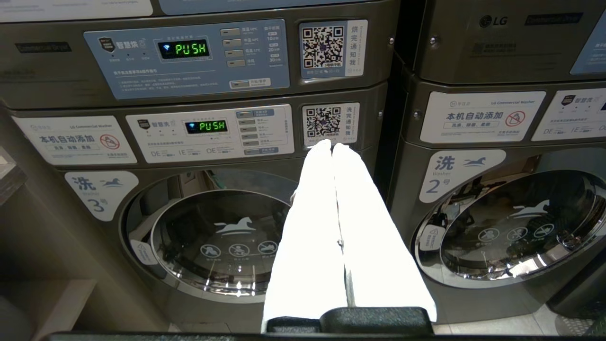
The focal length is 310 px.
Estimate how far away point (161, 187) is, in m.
0.657
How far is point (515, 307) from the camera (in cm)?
112.6
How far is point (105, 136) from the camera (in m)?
0.557
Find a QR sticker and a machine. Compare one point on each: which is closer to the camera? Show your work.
QR sticker: at (323, 38), depth ≈ 46.4 cm
Machine: at (497, 199), depth ≈ 73.7 cm
Comparison: 46.4 < 73.7
Closer: QR sticker
